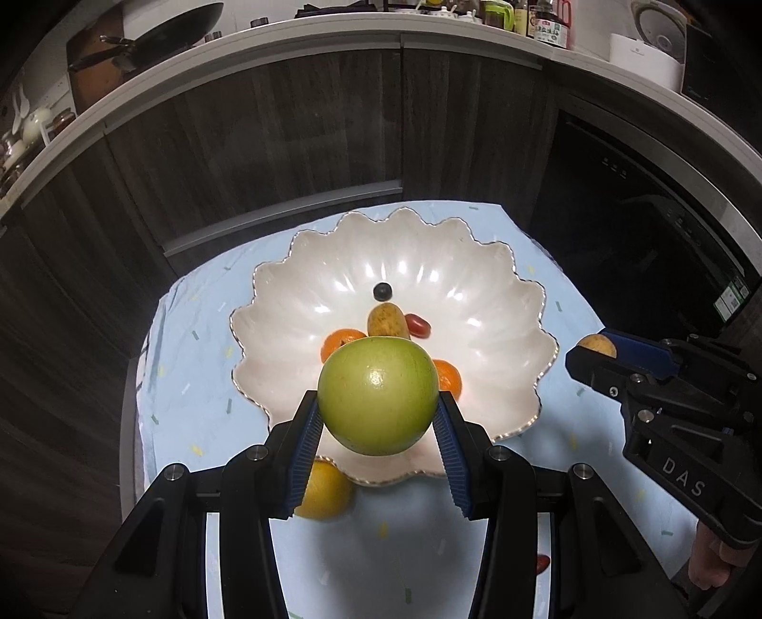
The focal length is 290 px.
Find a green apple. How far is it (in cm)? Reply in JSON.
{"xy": [378, 396], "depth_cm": 9.2}
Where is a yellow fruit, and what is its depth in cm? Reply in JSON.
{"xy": [326, 493], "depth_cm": 17.4}
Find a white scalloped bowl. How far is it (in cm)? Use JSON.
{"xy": [500, 305], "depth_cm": 28.0}
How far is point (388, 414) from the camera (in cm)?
9.2
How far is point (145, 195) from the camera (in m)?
0.415
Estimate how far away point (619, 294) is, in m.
0.523
